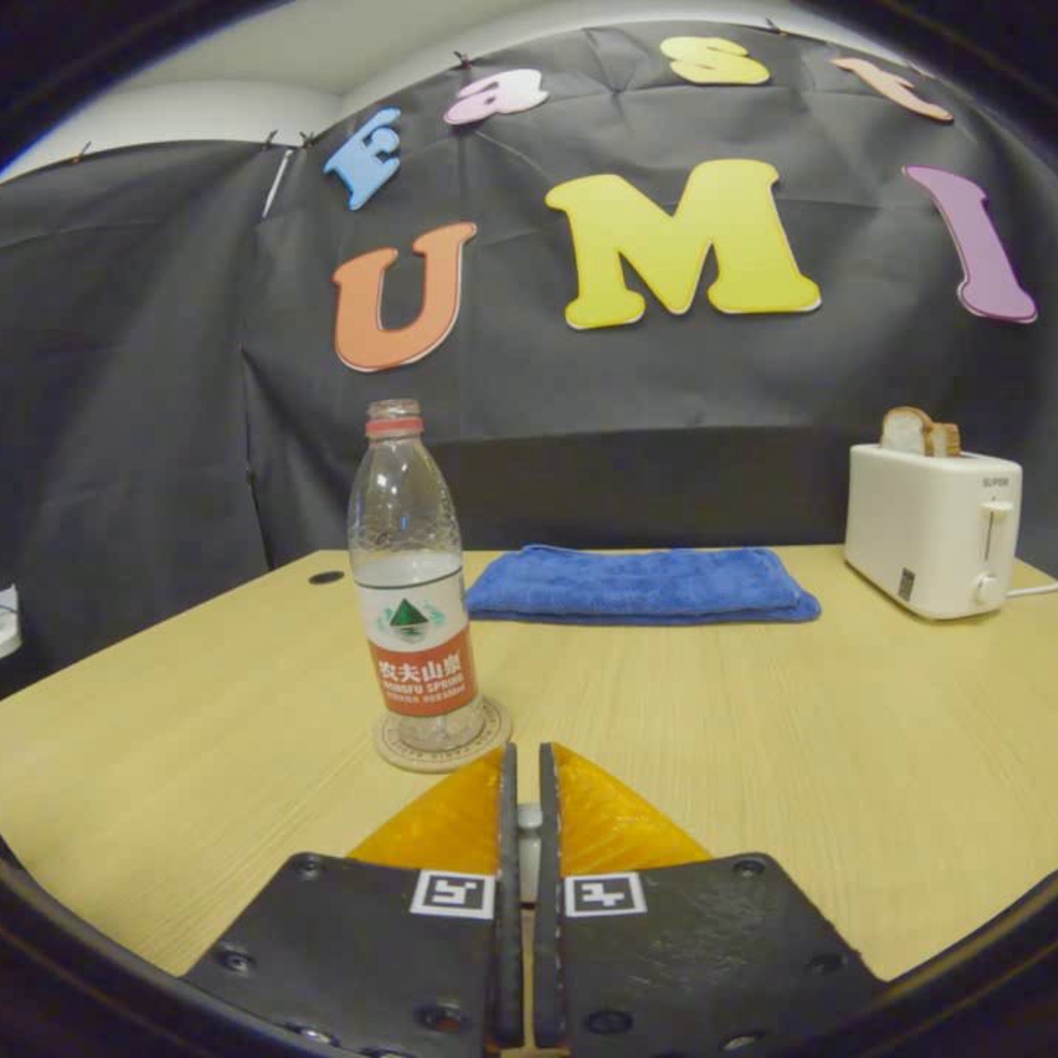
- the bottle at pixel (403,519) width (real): 6 centimetres
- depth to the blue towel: 52 centimetres
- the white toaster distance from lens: 31 centimetres
